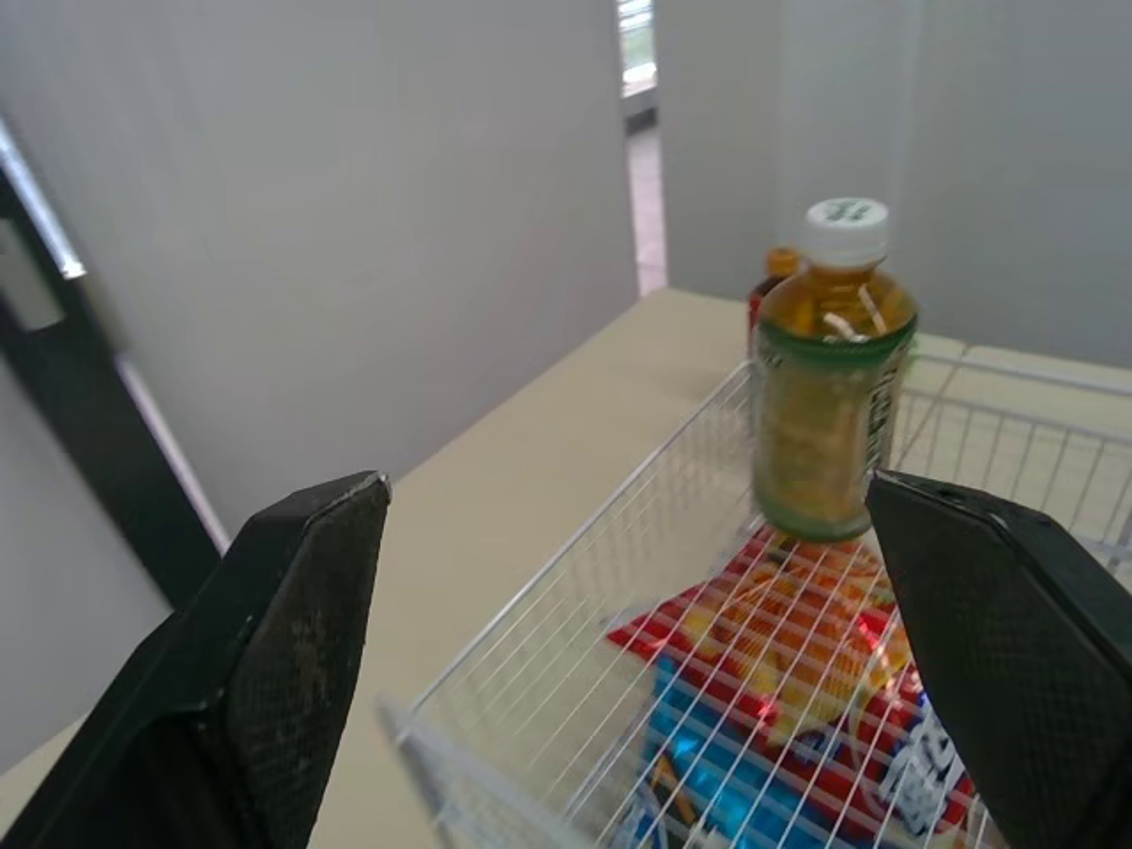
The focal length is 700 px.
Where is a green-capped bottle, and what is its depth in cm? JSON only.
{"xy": [839, 322], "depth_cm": 26.4}
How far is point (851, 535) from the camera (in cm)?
32.7
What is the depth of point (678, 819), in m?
0.302
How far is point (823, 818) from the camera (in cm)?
28.2
